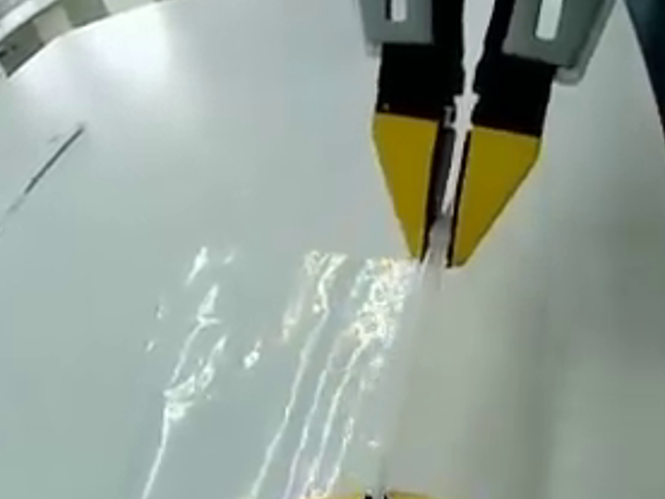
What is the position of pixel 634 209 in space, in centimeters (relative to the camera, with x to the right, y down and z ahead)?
(16.8, -2.3, 25.0)

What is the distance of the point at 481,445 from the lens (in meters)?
0.191

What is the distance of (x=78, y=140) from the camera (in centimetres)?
54.4

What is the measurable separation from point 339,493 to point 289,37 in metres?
0.505

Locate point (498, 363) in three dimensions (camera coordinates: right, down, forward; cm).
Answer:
(7.3, 5.1, 21.5)

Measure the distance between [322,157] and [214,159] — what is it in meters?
0.099

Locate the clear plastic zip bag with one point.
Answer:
(284, 363)

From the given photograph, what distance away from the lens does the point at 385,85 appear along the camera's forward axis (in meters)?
0.160

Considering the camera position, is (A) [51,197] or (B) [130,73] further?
(B) [130,73]

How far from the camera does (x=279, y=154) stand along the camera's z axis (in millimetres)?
381

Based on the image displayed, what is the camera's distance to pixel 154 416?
9.71 inches

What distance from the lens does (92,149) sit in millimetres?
505

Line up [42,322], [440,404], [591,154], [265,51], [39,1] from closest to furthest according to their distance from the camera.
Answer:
[440,404]
[591,154]
[42,322]
[265,51]
[39,1]

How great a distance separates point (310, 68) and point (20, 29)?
300.0 centimetres

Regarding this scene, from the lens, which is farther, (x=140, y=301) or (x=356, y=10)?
(x=356, y=10)

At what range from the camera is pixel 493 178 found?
15.3cm

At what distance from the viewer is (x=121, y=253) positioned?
355 mm

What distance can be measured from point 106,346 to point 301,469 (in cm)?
15.6
